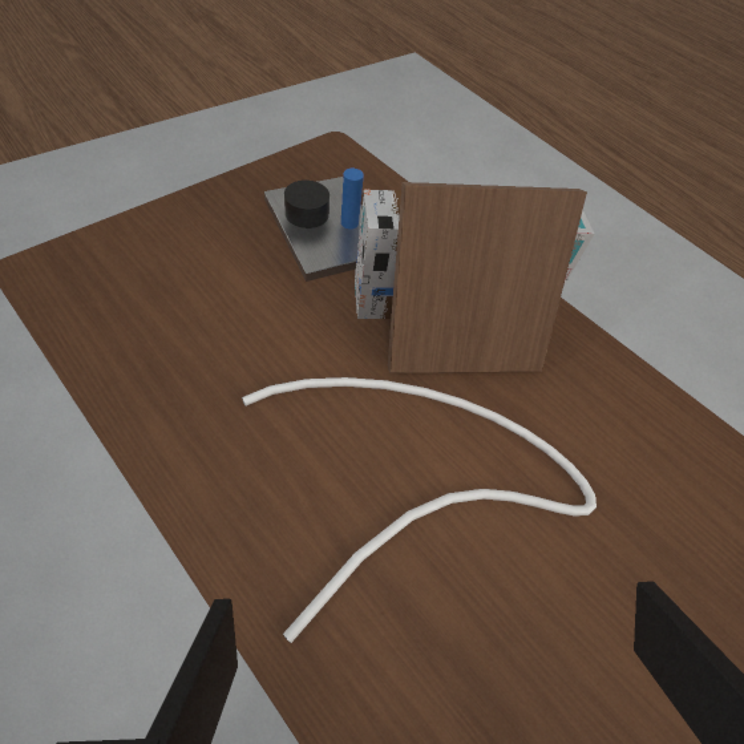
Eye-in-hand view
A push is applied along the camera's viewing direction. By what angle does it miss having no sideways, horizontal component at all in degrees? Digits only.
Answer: 34
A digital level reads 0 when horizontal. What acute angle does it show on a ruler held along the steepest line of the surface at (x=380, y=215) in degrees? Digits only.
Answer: 0
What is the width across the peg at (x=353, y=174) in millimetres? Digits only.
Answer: 14
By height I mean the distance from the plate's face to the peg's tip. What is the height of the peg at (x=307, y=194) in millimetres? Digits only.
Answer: 17
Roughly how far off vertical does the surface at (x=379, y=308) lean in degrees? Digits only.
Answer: 0
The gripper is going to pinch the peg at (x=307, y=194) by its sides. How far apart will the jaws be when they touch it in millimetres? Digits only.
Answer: 33
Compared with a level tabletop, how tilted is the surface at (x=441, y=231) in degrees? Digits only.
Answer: 63
